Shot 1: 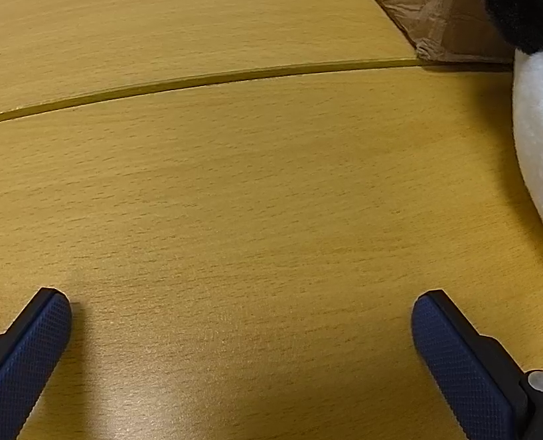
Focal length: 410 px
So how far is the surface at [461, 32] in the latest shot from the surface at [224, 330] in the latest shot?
about 17.7 cm
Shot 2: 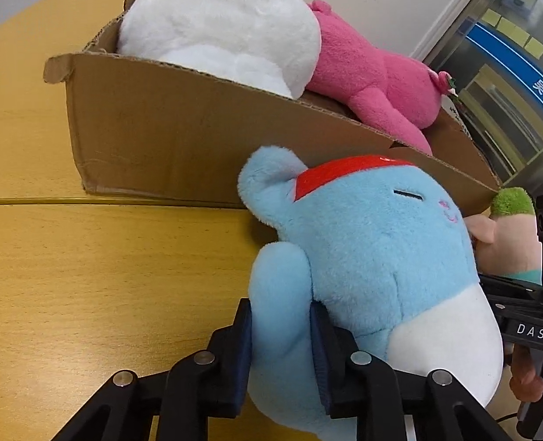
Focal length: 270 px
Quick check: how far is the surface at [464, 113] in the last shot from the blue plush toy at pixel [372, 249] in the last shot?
about 113.6 cm
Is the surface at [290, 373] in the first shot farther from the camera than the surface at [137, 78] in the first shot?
no
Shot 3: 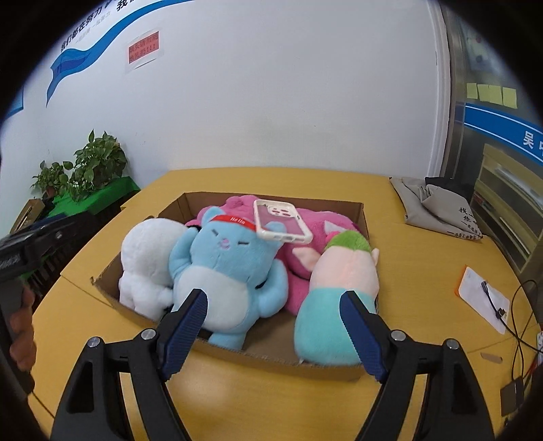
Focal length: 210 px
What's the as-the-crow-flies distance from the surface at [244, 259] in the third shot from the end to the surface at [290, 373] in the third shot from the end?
about 4.2 cm
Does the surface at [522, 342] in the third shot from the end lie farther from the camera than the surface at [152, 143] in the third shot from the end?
no
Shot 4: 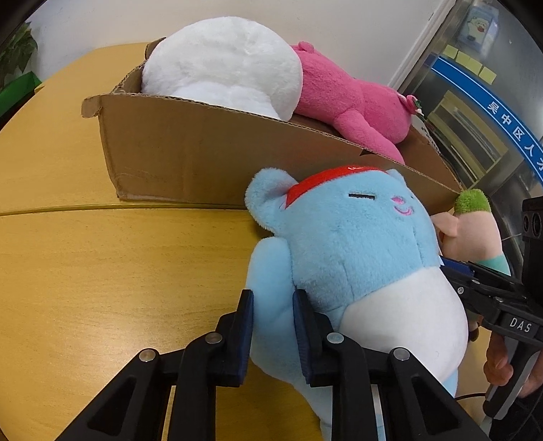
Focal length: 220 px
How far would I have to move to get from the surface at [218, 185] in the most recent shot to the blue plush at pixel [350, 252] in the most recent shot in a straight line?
about 12.0 cm
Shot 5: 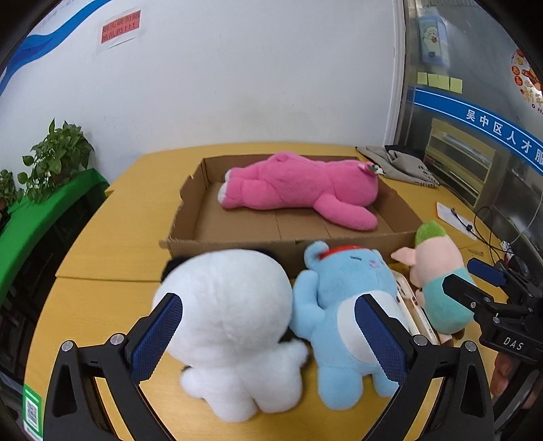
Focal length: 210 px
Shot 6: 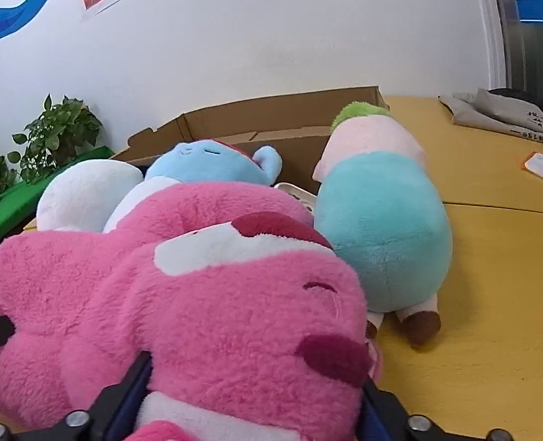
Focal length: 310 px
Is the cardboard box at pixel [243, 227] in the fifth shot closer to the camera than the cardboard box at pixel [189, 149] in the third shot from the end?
no
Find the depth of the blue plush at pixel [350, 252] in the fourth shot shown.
about 9.4 cm
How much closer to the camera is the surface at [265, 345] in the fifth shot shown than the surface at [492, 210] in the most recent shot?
10.7 cm
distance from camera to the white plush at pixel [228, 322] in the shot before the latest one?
about 16.7 cm
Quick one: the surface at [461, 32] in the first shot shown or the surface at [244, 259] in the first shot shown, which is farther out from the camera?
the surface at [461, 32] in the first shot shown
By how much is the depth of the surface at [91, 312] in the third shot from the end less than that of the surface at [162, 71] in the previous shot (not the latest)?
52.9 cm
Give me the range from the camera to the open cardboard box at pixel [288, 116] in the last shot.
about 63.1 cm
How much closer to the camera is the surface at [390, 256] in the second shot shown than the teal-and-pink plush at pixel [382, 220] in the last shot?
6.9 cm
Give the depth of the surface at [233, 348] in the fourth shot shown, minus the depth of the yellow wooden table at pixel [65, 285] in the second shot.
-6.2 cm
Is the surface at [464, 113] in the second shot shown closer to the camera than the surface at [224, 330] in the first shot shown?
no
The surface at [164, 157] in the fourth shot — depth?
about 13.9 cm
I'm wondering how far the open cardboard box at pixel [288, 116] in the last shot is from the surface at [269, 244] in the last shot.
about 56.9 cm
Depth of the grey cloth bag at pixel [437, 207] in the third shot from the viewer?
about 48.3 cm
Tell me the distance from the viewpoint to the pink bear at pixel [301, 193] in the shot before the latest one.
about 41.7 cm
